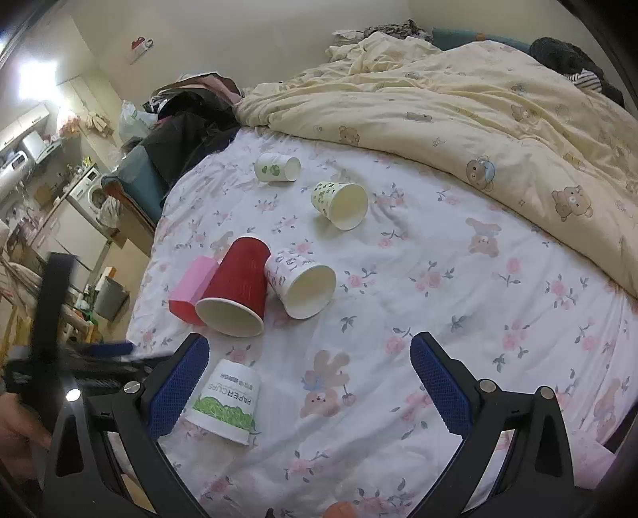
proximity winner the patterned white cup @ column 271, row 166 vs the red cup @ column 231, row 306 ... The red cup
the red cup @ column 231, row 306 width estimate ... 70 mm
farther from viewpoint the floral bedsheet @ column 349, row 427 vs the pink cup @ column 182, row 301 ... The pink cup
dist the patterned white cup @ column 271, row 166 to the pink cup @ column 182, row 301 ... 319 mm
